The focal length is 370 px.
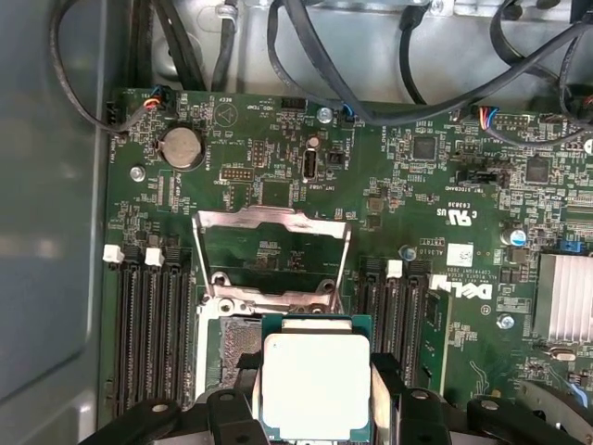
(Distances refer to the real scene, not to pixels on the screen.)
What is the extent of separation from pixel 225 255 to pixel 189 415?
0.097 m

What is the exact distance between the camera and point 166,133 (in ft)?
0.603

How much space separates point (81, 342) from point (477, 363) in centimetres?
20.4

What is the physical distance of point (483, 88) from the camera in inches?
6.85

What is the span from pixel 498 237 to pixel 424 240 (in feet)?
0.126

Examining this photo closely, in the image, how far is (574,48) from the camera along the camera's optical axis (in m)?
0.173

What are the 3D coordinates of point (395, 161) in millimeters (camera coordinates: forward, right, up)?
(188, 51, 34)

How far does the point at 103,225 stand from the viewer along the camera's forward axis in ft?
0.630

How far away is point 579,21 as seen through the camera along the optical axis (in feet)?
0.460

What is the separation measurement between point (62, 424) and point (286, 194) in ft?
0.511

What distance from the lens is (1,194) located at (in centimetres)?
12.8

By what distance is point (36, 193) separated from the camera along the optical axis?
0.145 metres

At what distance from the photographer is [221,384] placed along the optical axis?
0.193 metres

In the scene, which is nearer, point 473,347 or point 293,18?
point 293,18

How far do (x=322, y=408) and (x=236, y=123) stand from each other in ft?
0.454

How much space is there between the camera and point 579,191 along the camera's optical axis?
0.186 meters

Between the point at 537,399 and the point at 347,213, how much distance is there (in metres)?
0.117

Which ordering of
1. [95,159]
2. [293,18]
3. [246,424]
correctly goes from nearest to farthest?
[246,424], [293,18], [95,159]

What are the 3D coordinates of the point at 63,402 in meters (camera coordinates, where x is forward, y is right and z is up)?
(0.172, -0.111, -0.083)

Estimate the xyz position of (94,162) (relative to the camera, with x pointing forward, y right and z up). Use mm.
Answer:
(184, -102, 33)

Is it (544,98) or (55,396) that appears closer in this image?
(55,396)

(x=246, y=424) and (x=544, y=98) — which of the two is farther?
(x=544, y=98)

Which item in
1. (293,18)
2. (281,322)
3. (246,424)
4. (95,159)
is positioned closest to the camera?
(246,424)
